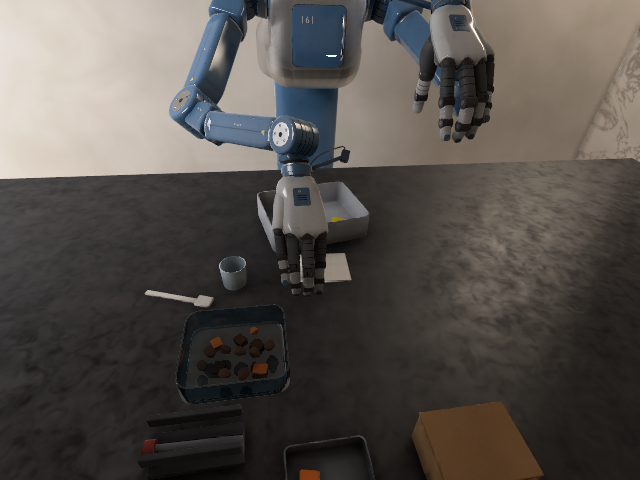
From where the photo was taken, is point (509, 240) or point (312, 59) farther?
point (312, 59)

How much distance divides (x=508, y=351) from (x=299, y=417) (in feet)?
1.359

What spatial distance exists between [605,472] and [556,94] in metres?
2.676

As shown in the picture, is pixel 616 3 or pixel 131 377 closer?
pixel 131 377

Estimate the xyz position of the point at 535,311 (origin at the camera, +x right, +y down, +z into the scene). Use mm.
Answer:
(462, 153, 772)

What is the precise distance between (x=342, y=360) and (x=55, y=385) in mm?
483

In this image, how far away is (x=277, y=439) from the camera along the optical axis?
54.1cm

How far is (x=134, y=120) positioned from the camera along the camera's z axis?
216.4 cm

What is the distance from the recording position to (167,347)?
66.3 cm

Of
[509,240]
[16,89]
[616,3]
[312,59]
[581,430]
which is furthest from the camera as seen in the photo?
[616,3]

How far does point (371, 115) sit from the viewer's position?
237.3 centimetres

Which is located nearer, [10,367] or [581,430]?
[581,430]

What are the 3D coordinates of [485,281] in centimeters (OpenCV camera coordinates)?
(38.8, 9.7, 84.3)

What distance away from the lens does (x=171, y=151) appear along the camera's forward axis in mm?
2309

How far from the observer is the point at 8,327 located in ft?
2.250

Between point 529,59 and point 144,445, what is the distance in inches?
110.80

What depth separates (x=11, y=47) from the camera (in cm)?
186.2

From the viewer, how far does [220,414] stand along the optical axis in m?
0.514

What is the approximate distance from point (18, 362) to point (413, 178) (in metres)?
1.146

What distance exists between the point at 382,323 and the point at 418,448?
0.245 meters

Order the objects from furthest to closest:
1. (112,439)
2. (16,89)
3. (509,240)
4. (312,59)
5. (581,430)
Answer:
(16,89) > (312,59) > (509,240) > (581,430) > (112,439)

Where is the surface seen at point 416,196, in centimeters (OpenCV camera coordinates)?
(31.0, -14.0, 115.7)

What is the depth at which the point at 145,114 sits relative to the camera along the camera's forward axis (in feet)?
7.067
